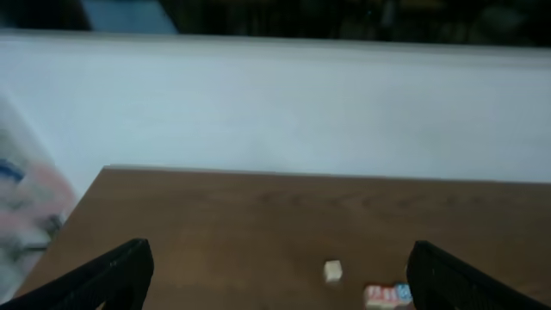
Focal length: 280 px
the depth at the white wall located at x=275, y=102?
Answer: 29.2 inches
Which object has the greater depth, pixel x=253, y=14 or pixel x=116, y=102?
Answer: Pixel x=116, y=102
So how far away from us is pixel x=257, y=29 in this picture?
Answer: 26.0 inches
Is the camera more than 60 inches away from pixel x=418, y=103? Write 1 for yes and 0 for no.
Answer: 0
